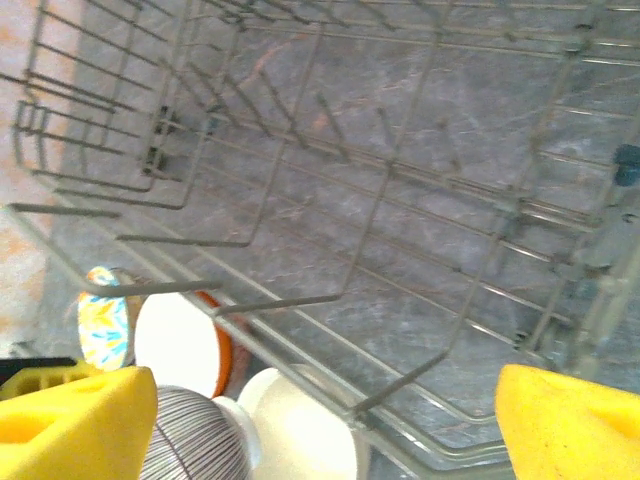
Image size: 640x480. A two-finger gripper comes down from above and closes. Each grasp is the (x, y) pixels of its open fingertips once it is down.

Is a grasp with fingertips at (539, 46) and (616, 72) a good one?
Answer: Yes

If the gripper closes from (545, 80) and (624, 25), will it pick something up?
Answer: Yes

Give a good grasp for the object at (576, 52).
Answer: [[562, 44], [595, 72]]

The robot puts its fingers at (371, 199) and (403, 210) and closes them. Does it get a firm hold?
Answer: Yes

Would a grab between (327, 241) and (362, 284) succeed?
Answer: No

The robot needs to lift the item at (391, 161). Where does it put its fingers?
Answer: [[370, 187], [400, 225]]

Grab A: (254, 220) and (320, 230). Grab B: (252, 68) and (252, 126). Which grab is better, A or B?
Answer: B

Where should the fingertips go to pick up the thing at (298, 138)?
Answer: [[224, 87], [297, 84]]

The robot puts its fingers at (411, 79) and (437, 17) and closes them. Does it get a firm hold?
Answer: Yes

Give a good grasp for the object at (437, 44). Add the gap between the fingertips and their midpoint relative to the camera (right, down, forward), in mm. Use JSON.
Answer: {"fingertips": [[414, 60], [425, 29]], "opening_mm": 26, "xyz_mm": [79, -157, 319]}

